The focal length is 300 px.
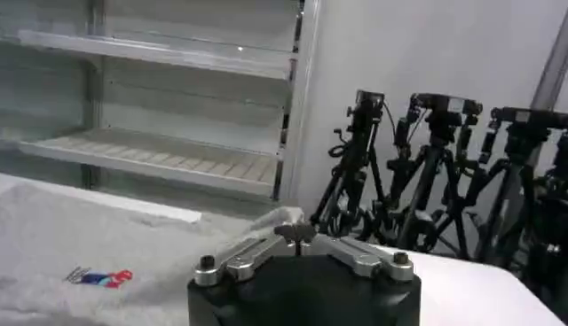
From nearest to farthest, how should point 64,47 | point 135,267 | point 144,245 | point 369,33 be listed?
point 135,267 < point 144,245 < point 64,47 < point 369,33

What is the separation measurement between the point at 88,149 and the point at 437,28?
4.904ft

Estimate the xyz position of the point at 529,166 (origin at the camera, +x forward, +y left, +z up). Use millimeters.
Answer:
(966, -804, 5)

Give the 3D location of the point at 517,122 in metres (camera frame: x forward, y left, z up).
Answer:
(0.956, -0.758, 0.151)

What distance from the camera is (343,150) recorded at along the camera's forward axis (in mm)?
1043

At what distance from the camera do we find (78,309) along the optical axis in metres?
0.307

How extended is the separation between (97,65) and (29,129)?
15.62 inches

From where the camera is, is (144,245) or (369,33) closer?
(144,245)

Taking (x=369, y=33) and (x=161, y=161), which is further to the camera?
(x=369, y=33)

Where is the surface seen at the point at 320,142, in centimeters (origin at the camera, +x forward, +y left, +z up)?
(137.3, -15.5, 12.3)

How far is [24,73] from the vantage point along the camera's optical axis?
39.57 inches

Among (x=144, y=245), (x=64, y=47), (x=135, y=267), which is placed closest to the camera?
(x=135, y=267)

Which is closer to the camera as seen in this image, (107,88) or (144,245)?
(144,245)

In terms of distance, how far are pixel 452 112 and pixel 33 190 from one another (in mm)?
1117

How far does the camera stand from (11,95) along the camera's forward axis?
3.201ft

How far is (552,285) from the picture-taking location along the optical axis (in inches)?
37.01

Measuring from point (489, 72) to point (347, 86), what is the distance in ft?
2.079

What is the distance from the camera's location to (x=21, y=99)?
101.1 centimetres

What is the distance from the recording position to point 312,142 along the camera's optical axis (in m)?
1.370

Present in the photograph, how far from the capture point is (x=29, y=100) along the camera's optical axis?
1.040 meters

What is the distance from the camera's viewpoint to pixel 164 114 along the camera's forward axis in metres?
1.312

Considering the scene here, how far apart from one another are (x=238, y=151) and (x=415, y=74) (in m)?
0.871

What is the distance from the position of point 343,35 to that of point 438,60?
1.441 ft
